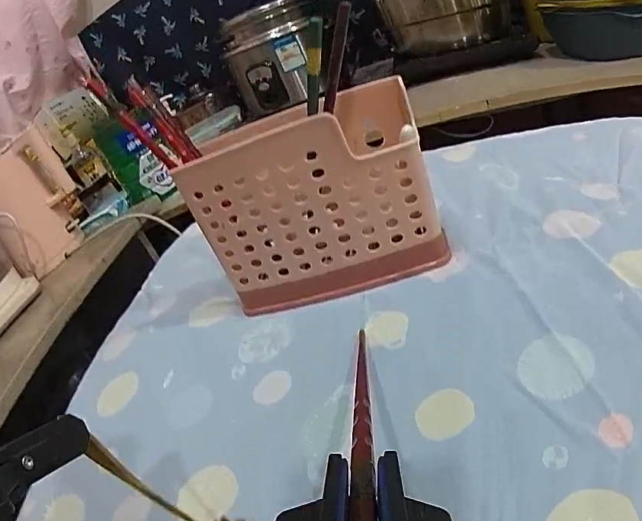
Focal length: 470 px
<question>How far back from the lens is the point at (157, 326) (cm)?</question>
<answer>46.0</answer>
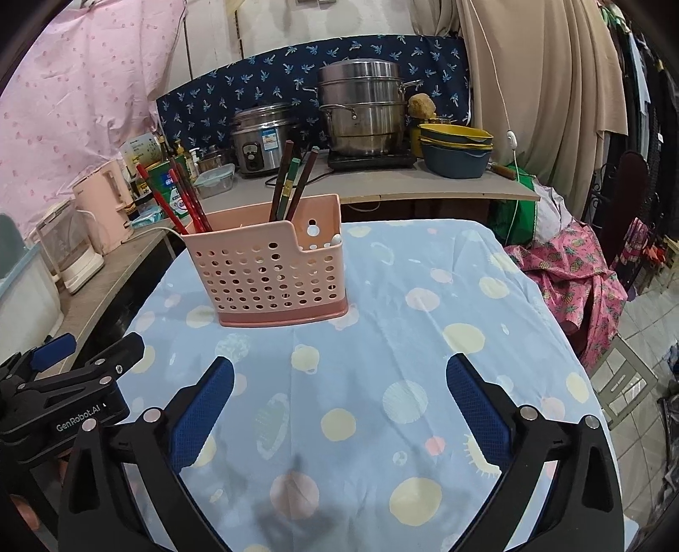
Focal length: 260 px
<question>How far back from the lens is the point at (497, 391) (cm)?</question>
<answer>7.6</answer>
